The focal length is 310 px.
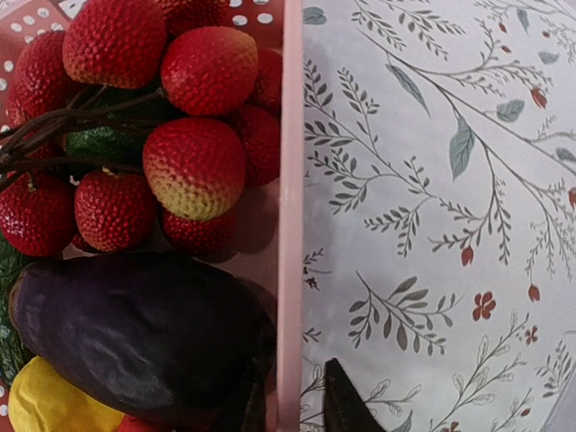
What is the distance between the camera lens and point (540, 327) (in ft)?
0.45

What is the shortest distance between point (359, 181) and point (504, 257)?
97mm

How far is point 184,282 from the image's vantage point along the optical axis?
0.10m

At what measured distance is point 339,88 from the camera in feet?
0.54

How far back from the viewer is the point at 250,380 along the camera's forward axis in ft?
0.26

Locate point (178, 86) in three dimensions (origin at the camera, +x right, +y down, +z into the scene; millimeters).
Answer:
(-36, -42, 90)

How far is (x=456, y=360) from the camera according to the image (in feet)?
0.46

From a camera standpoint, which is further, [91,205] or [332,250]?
[332,250]

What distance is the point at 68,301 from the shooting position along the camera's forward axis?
3.43 inches

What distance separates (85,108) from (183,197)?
5.1 centimetres

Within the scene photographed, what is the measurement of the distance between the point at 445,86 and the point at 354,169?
3.26 inches

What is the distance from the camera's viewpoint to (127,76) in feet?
0.28

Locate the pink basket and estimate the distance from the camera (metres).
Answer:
(290, 180), 0.072 metres

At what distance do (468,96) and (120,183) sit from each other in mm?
195

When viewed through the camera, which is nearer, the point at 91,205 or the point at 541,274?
the point at 91,205

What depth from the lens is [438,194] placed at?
153mm

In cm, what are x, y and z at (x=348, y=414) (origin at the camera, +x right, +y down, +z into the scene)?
(1.4, 4.7, 6.1)

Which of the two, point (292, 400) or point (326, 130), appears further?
point (326, 130)
